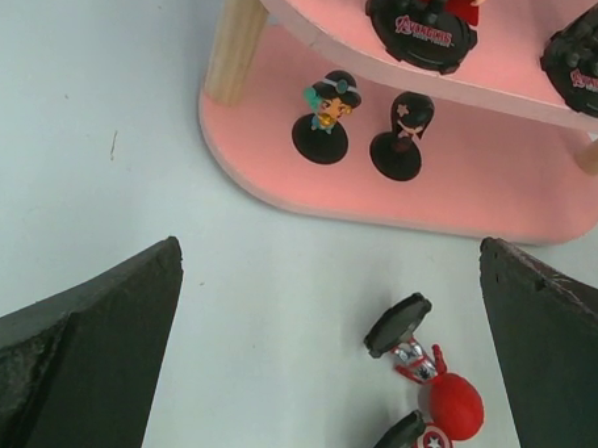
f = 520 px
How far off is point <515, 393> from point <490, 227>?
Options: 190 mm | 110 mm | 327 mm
327 mm
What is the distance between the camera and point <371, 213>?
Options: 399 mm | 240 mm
399 mm
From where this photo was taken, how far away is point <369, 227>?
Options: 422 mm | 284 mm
422 mm
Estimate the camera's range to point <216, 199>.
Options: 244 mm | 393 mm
393 mm
